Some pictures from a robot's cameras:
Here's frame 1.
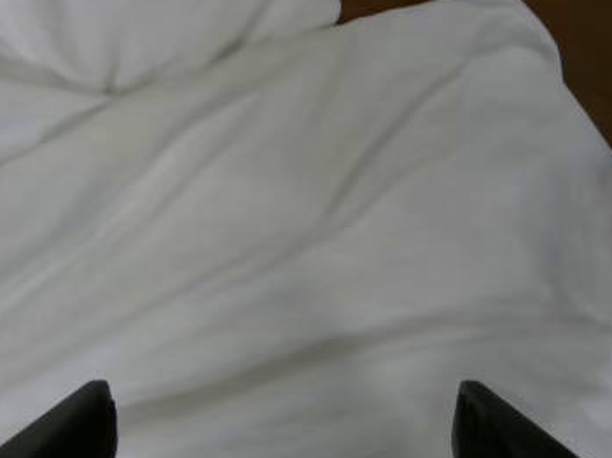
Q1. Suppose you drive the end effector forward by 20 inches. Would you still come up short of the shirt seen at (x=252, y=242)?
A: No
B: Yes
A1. A

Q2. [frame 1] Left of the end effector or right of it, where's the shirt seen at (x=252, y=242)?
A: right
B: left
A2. B

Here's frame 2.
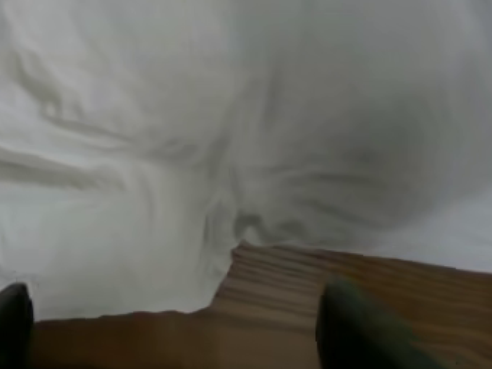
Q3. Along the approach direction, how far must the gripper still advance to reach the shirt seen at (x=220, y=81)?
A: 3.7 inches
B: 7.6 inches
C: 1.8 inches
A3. B

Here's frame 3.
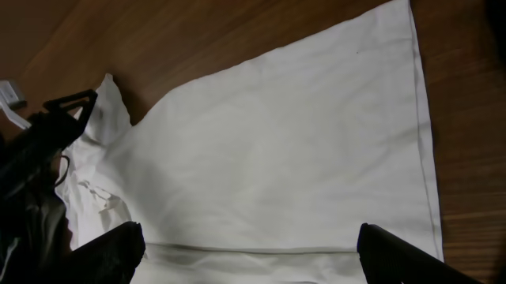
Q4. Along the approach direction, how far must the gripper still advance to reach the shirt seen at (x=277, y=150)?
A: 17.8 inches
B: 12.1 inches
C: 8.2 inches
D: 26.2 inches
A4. C

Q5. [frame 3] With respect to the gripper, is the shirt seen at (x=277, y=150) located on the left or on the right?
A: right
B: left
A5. A

